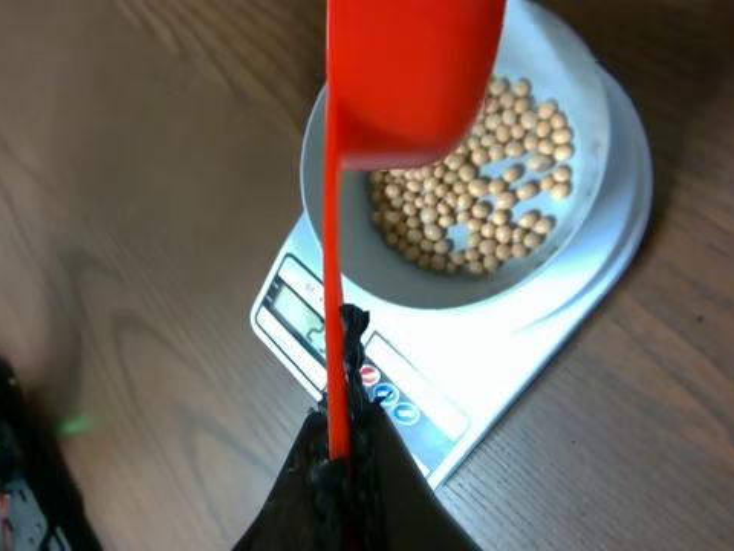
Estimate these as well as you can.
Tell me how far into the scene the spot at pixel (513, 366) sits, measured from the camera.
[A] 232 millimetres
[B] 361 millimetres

A

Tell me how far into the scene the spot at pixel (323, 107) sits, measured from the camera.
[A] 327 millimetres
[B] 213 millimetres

B

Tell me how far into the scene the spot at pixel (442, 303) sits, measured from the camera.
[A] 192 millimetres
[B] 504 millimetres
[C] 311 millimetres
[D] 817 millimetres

A

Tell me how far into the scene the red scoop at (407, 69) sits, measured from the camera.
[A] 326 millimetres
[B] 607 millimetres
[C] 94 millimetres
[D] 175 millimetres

C

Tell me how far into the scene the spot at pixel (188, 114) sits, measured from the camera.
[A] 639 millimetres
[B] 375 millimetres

B

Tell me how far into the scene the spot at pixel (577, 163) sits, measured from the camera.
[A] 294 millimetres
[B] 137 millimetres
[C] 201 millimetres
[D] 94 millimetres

C

